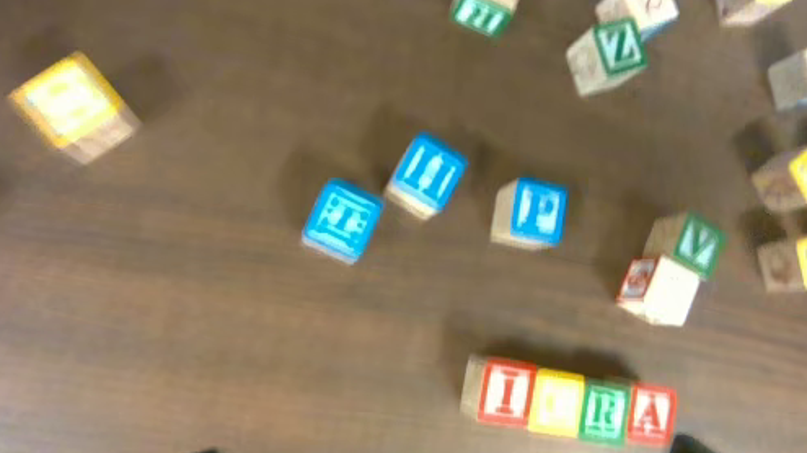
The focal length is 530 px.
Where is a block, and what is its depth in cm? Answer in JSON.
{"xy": [67, 101], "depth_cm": 23.6}
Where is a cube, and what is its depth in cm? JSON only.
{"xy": [527, 225], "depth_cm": 29.0}
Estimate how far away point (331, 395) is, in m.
0.292
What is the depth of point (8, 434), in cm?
25.4
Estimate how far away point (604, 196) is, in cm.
33.5
